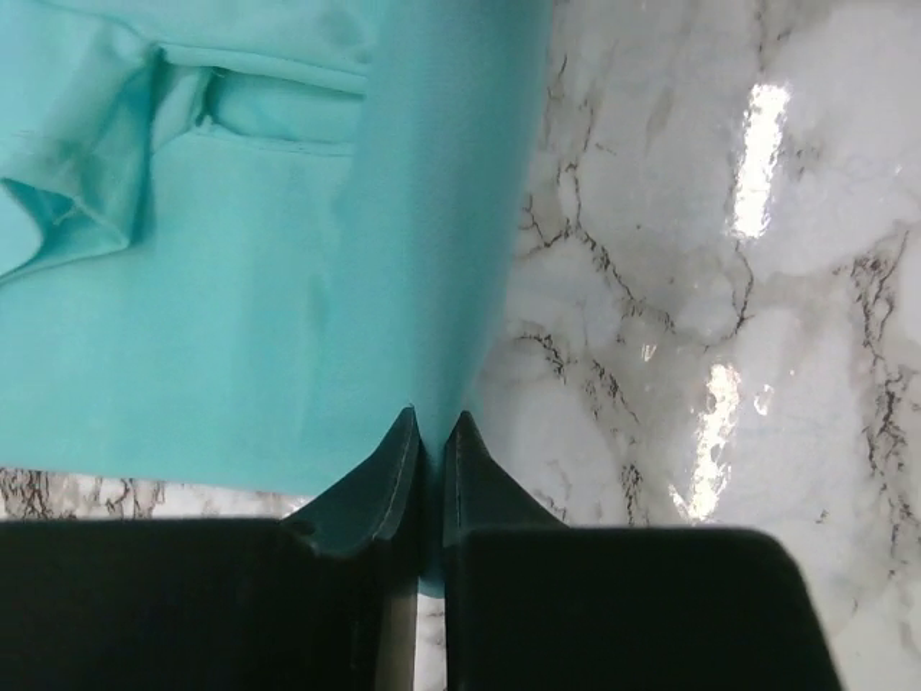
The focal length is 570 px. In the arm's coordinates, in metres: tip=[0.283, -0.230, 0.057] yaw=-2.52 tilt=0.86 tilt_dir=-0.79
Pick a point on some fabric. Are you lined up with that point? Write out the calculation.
Fabric: at (261, 193)
Where the gripper would land, going straight down: (469, 403)
Offset right in the image ≈ -0.068 m
Offset up in the image ≈ 0.071 m
Image right, in the arm's axes = (cos(yaw), sin(yaw)) = (cos(-2.52), sin(-2.52)) = (-0.813, -0.582)
Image up, in the arm's axes = (-sin(yaw), cos(yaw)) = (0.582, -0.813)
Move = offset right × image right + offset up × image up = -0.068 × (-0.813, -0.582) + 0.071 × (0.582, -0.813) = (0.097, -0.018) m
Target = tip + move = (0.283, -0.230) + (0.097, -0.018) = (0.380, -0.248) m
Distance to move = √(0.097² + (-0.018)²) = 0.099 m
Lined up (within 0.02 m)? 0.099 ≥ 0.02, so no
